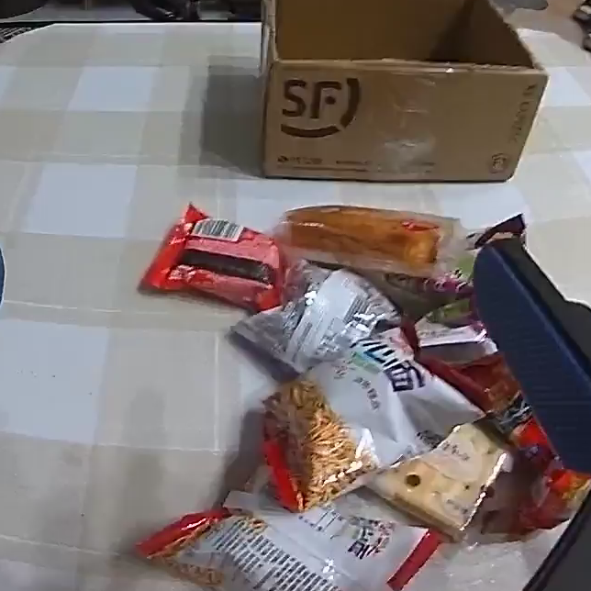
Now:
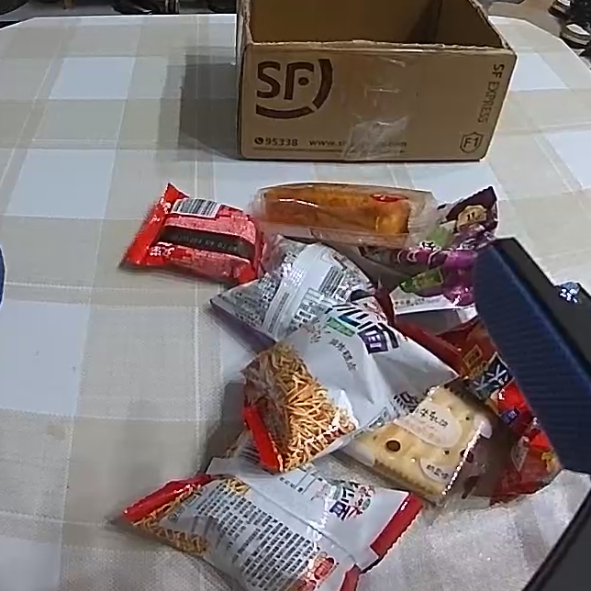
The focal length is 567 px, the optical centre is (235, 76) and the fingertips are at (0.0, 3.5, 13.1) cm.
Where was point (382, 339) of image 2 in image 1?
[408, 377]
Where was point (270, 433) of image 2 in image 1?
[290, 470]
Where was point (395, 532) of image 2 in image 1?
[412, 568]
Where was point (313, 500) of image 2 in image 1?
[332, 539]
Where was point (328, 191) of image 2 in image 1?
[354, 216]
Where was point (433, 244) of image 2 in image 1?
[460, 273]
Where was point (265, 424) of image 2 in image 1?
[286, 460]
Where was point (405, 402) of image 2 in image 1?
[428, 439]
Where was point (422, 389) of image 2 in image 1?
[447, 427]
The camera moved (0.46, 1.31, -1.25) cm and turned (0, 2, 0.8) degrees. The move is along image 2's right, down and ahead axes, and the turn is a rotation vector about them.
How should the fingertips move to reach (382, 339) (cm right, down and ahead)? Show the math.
In image 1: (408, 377)
Lens distortion: too large to triangulate
Estimated depth ≈ 24.4 cm
Right of the camera ≈ 7.0 cm
Down from the camera ≈ 12.6 cm
From the fingertips = (right, down, depth) - fingertips = (7.0, 12.6, 24.4) - (0.0, 3.5, 13.1) = (7.0, 9.1, 11.3) cm
Between the fingers? no
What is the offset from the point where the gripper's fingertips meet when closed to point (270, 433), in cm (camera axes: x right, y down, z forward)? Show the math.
In image 1: (290, 470)
Lens distortion: too large to triangulate
Estimated depth ≈ 22.5 cm
Right of the camera ≈ 1.6 cm
Down from the camera ≈ 16.6 cm
From the fingertips = (right, down, depth) - fingertips = (1.6, 16.6, 22.5) - (0.0, 3.5, 13.1) = (1.6, 13.1, 9.4) cm
Between the fingers? no
